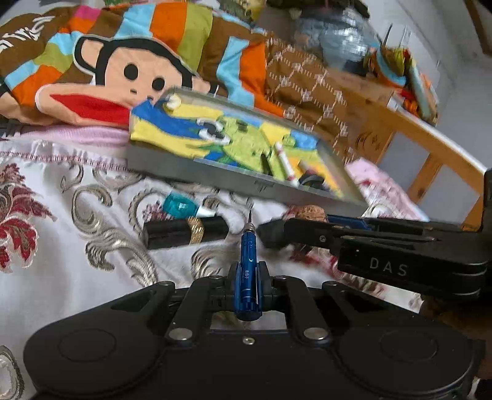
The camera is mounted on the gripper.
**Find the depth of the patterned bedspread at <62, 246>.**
135 millimeters

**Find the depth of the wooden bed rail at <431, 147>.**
478 millimeters

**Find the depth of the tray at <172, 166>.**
254 millimeters

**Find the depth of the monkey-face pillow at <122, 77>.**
335 millimeters

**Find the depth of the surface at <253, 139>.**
425 millimeters

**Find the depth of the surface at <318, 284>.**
211 millimeters

